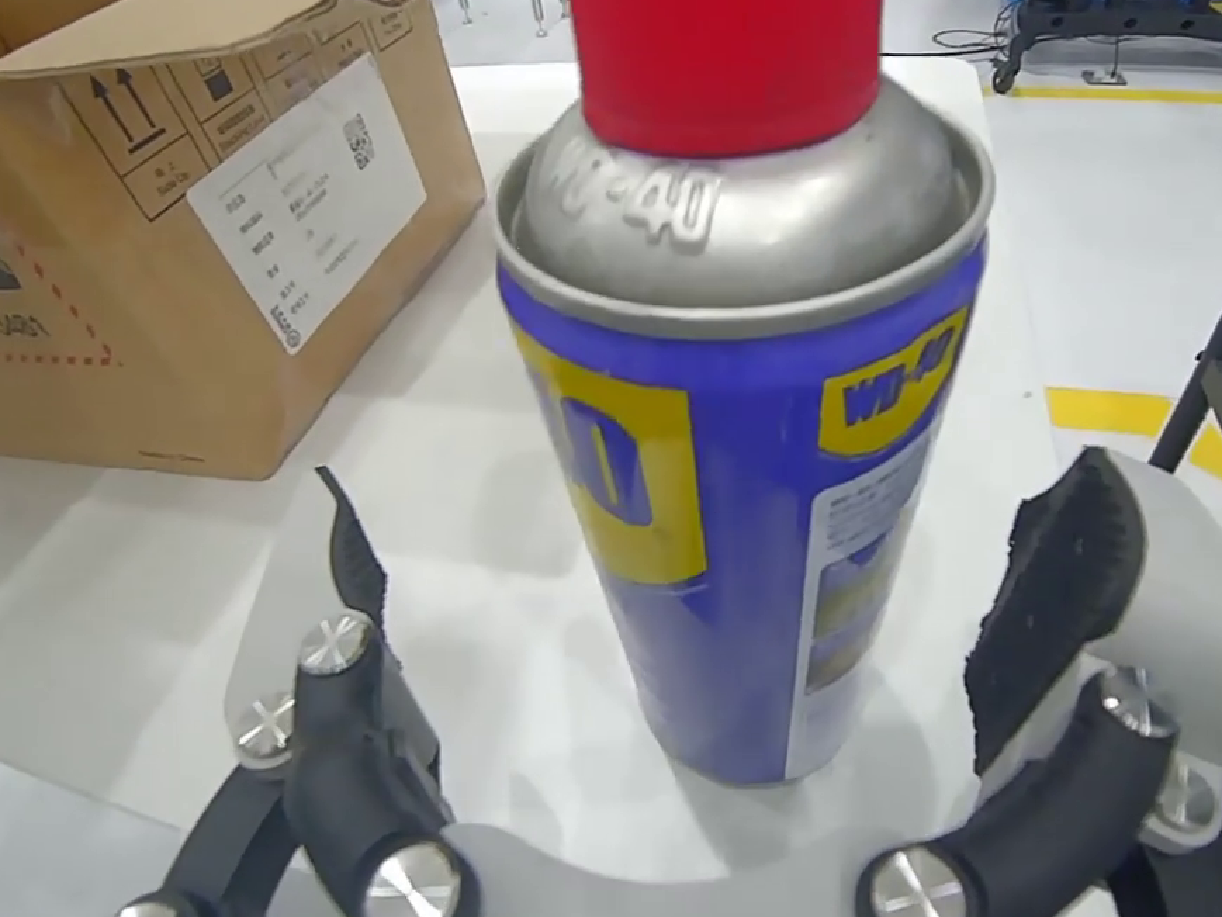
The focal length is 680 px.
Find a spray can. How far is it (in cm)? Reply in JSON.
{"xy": [741, 248], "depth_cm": 6.5}
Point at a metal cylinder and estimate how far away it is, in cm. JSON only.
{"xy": [741, 341], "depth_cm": 6.7}
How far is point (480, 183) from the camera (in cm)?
40.0
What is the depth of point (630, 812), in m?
0.17
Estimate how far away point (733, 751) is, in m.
0.15
